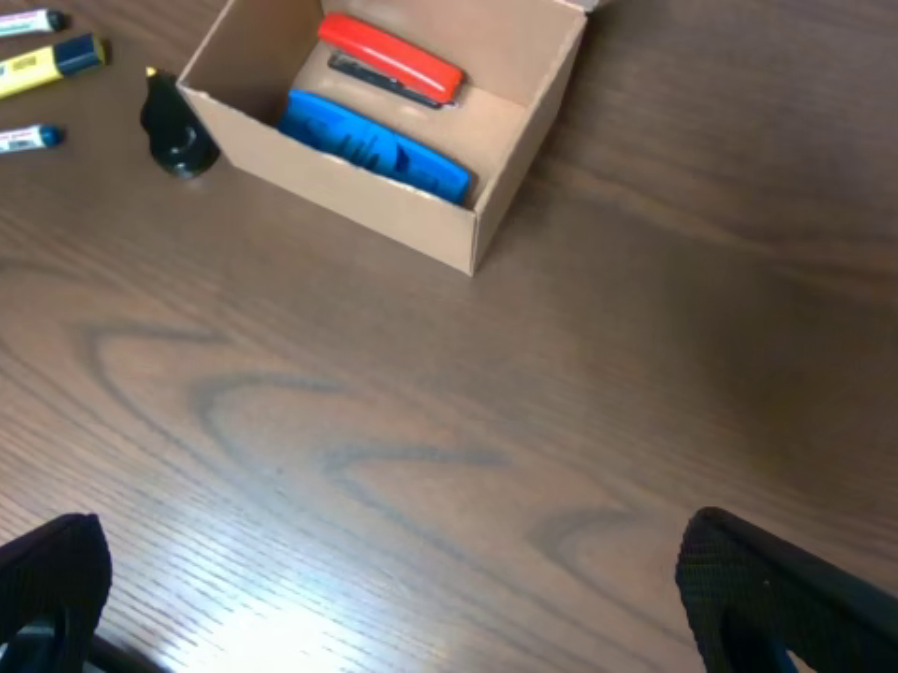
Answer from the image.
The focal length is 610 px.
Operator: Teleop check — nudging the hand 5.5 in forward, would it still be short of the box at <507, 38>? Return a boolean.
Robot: true
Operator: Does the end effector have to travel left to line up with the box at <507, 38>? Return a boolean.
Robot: false
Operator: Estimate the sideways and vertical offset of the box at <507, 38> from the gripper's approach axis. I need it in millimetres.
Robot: It's 72 mm to the right and 83 mm up.
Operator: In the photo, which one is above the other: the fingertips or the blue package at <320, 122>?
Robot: In the photo, the blue package at <320, 122> is above the fingertips.
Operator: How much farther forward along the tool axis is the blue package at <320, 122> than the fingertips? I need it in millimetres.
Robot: That'd be 364 mm.
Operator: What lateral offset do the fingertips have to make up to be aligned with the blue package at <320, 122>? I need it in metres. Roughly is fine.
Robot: Close to 0.05 m to the left.
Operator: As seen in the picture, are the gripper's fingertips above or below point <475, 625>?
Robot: The gripper's fingertips appear above point <475, 625> in the picture.
